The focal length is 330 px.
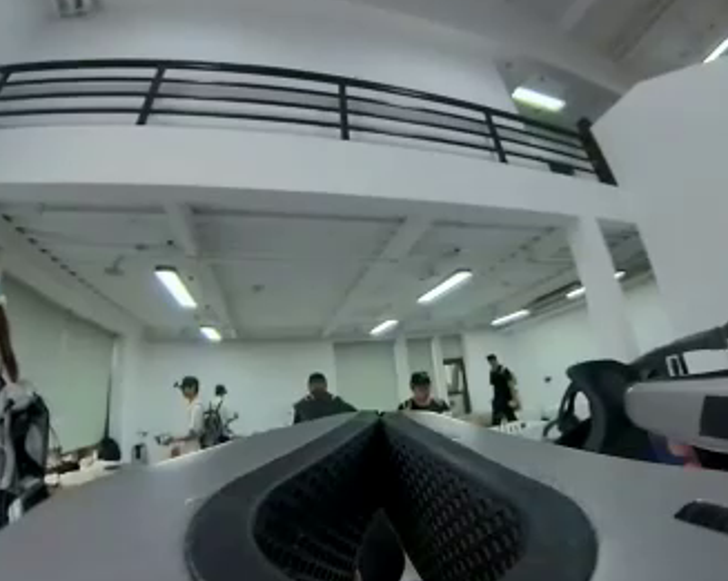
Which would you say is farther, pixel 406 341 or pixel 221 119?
pixel 406 341

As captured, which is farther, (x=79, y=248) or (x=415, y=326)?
(x=415, y=326)

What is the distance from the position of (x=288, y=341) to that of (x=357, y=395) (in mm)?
1650

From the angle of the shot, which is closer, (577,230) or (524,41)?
(577,230)

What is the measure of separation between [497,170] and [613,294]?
4.699 ft

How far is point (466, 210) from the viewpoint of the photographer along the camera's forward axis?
7.711ft

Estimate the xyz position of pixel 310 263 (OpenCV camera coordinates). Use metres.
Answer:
(-0.568, -0.279, 3.526)

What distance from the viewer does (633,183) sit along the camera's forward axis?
2803 mm

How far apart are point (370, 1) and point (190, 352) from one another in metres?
5.906

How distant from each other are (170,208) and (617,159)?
4273 mm

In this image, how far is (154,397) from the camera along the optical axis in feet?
17.059

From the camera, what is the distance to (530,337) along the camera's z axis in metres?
6.980

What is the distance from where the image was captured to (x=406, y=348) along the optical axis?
6.689m

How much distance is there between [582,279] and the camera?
2.638m

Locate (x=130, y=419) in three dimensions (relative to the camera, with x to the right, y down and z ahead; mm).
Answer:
(-3862, 2239, 4882)

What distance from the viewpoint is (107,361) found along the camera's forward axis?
4697 millimetres

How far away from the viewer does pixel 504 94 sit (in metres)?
3.312

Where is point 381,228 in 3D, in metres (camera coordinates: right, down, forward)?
(0.160, -0.556, 2.942)

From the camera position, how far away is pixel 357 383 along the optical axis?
636.5cm

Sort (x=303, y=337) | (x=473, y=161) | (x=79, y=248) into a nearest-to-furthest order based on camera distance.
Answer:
(x=473, y=161)
(x=79, y=248)
(x=303, y=337)

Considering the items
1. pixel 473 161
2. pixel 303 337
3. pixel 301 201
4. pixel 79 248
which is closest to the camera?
pixel 301 201

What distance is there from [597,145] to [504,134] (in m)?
1.318

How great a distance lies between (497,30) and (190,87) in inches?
146.06
